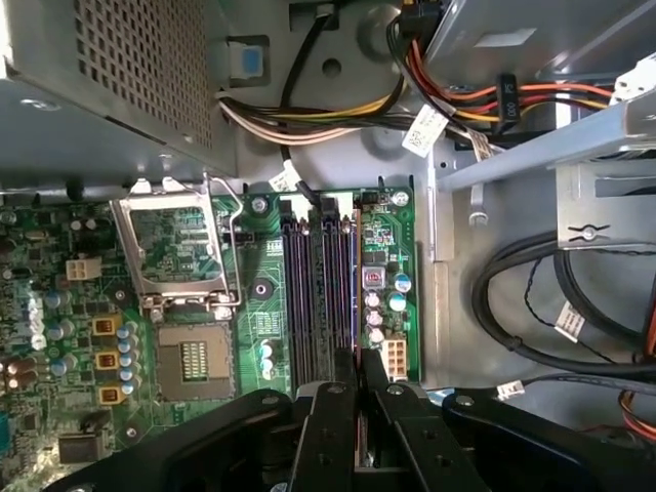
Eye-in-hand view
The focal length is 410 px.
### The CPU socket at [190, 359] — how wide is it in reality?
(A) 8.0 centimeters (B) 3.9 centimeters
B

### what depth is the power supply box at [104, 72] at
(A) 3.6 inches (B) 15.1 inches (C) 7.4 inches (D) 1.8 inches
A

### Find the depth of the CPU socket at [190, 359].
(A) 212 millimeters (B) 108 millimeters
A

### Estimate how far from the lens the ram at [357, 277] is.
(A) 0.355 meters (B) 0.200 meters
B

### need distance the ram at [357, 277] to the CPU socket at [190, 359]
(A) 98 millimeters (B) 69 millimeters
A

